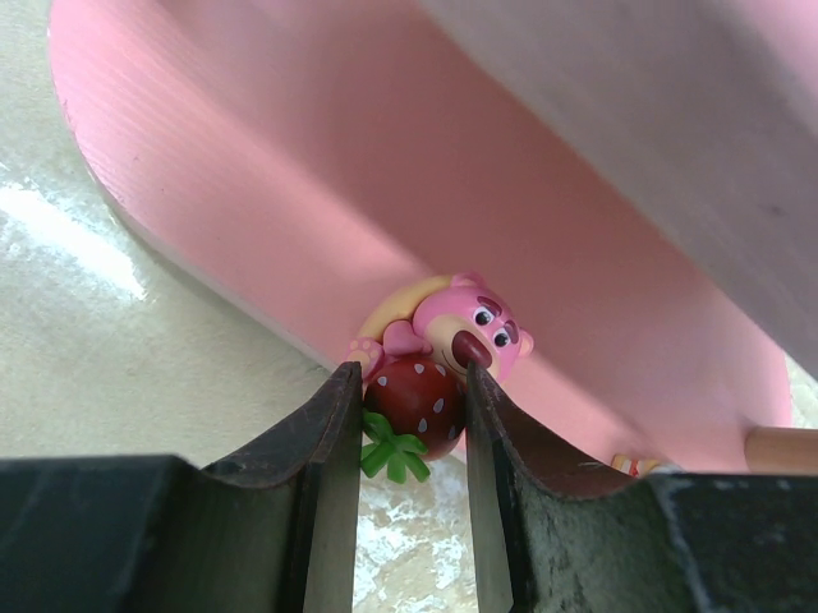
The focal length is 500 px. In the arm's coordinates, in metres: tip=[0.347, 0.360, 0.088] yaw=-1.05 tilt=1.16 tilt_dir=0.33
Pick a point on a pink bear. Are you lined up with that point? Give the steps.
Pink bear: at (462, 325)
Where the gripper would land if lowered vertically: (414, 374)
Offset right in the image: about 0.012 m
Offset up in the image: about 0.015 m
Image right, in the arm's axes = (cos(yaw), sin(yaw)) = (cos(-1.05), sin(-1.05)) = (0.498, -0.867)
Image up, in the arm's axes = (-sin(yaw), cos(yaw)) = (0.867, 0.498)
Move = offset right * image right + offset up * image up = 0.012 * (0.498, -0.867) + 0.015 * (0.867, 0.498) = (0.019, -0.003) m
New position = tip + move = (0.347, 0.360) + (0.019, -0.003) = (0.366, 0.357) m
Distance to move = sqrt(0.019^2 + (-0.003)^2) = 0.019 m
Lined up (within 0.02 m)? 0.019 < 0.02, so yes
